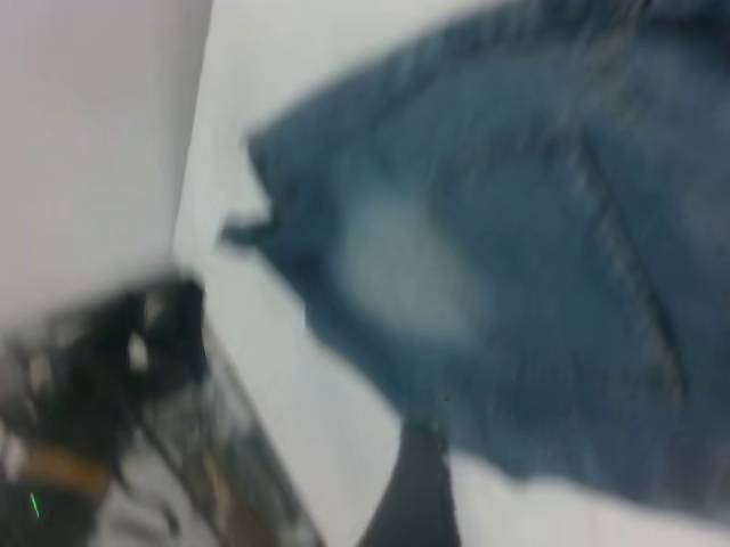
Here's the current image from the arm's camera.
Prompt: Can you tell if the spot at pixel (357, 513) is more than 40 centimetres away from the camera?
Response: yes

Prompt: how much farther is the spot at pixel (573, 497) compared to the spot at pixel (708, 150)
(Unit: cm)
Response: Taking the spot at pixel (708, 150) as the reference, the spot at pixel (573, 497) is farther away by 15.1 centimetres.

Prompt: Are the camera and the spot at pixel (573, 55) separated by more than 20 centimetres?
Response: yes

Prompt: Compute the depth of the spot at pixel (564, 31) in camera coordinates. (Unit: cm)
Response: The spot at pixel (564, 31) lies at roughly 23.7 centimetres from the camera.

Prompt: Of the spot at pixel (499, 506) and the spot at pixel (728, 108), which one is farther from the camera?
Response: Of the spot at pixel (728, 108) and the spot at pixel (499, 506), the one with the larger depth is the spot at pixel (499, 506).

